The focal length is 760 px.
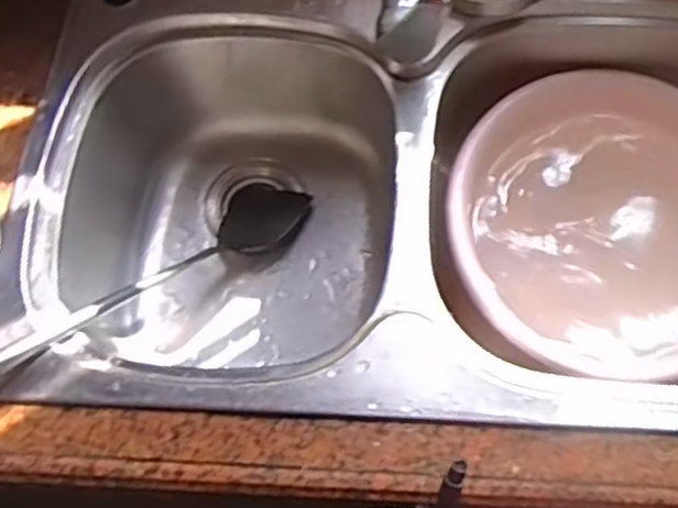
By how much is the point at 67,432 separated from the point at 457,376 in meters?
0.291

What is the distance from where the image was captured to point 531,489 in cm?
55.4

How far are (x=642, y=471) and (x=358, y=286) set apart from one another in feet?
1.132

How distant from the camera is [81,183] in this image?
71.2 centimetres

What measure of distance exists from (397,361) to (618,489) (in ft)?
0.619

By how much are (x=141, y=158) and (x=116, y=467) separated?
0.327 m

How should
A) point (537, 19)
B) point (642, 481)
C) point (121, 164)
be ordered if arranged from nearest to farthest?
point (642, 481), point (537, 19), point (121, 164)

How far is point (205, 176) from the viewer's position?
83.8 centimetres

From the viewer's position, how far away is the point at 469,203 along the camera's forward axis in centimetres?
73.5

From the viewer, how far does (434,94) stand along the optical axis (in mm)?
684

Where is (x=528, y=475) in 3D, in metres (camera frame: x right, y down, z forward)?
(0.143, 0.165, 0.561)

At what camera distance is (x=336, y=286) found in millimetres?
796

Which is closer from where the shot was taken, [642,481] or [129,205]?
[642,481]

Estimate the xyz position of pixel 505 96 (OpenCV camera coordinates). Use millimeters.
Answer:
(167, -157, 733)

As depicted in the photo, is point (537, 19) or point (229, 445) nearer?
point (229, 445)

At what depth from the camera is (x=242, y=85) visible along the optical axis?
0.782 metres

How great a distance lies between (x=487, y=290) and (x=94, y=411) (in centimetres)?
33.5

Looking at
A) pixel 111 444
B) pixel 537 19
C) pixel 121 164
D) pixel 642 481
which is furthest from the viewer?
pixel 121 164

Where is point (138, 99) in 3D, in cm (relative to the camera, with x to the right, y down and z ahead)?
(-18.5, -14.7, 74.9)

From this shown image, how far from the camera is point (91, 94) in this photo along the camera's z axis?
0.707 meters

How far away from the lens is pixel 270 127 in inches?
32.41

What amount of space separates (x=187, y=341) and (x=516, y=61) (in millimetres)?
428
